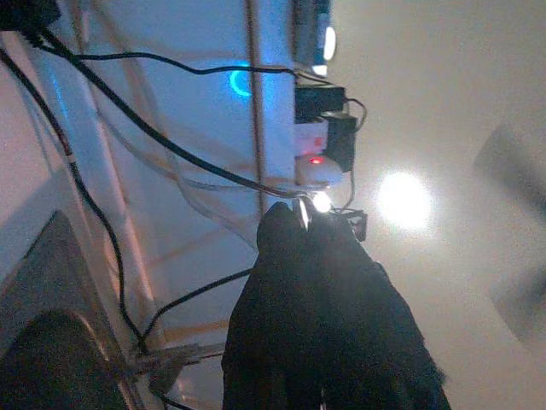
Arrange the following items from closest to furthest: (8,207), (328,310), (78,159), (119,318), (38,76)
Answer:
(328,310), (8,207), (38,76), (78,159), (119,318)

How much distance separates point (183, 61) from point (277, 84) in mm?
97

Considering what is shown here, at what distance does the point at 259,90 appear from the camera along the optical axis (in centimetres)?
37.0

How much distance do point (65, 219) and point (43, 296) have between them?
0.073m

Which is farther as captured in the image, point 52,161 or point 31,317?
point 52,161

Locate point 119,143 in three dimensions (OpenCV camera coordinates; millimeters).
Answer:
(-173, -71, 382)

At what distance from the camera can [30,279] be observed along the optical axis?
10.09 inches

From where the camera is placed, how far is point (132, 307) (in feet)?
1.555

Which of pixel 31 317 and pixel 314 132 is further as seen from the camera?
pixel 314 132

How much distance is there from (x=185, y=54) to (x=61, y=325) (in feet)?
0.914

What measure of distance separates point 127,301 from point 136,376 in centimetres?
11.0

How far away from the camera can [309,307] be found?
64 millimetres

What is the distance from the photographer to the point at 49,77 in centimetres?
31.4

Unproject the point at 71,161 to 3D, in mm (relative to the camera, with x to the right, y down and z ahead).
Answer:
(-206, -46, 345)

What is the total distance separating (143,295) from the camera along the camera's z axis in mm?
484

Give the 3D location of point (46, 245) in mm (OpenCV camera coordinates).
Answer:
(-187, 30, 280)

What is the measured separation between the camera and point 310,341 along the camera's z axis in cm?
6.0

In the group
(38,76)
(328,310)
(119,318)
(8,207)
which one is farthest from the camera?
(119,318)

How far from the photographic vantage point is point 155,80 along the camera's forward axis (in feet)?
1.137

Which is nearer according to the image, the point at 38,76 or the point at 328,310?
the point at 328,310

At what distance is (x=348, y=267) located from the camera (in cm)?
7.0

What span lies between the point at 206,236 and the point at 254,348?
1.368 ft

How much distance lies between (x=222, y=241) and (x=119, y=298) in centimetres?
15.1
